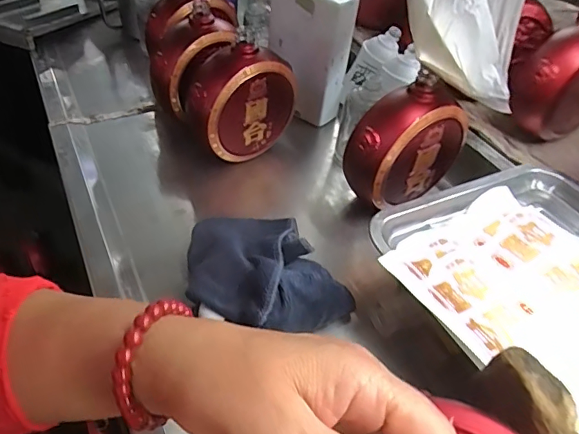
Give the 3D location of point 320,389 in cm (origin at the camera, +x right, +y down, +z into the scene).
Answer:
(1.1, 6.4, 17.4)

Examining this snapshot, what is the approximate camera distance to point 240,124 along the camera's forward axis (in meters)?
0.553

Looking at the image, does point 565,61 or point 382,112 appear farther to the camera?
point 565,61

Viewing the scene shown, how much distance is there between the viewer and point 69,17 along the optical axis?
78.6cm

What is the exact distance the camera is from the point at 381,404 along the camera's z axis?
6.96 inches

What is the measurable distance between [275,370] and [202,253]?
28.2cm

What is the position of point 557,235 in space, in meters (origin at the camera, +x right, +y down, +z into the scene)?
(0.265, 0.019, 0.490)

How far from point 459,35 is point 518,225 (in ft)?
0.659

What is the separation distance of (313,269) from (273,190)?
186 millimetres

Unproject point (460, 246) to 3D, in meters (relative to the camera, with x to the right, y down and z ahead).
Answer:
(0.160, 0.028, 0.456)

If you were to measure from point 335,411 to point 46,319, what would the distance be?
150mm

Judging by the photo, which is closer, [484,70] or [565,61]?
[484,70]

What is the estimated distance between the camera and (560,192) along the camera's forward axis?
0.525 m

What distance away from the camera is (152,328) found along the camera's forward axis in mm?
199

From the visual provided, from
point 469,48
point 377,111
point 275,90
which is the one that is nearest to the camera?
point 469,48

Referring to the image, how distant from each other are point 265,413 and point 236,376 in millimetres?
17

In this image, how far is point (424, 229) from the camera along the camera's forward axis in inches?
18.18

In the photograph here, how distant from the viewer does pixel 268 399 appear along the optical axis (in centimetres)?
16.6

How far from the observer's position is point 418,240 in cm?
45.1

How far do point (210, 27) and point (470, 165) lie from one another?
14.12 inches

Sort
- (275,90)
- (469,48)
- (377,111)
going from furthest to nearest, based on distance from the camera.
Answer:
(275,90) → (377,111) → (469,48)

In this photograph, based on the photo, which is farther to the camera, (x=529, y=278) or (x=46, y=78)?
(x=46, y=78)

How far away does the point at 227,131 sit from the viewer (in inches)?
21.58
